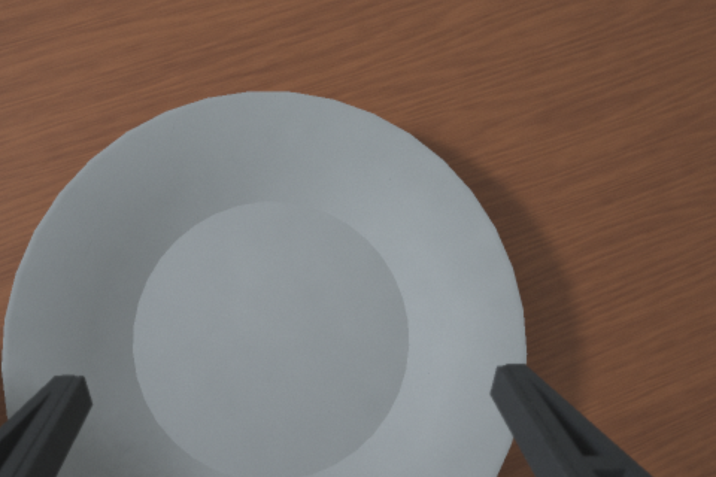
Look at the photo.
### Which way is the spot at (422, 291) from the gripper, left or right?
Right

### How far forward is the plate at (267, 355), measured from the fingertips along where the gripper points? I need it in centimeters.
Around 10 cm

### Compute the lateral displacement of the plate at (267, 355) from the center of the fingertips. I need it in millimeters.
Left by 12 mm

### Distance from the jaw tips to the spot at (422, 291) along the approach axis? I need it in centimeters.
Around 12 cm

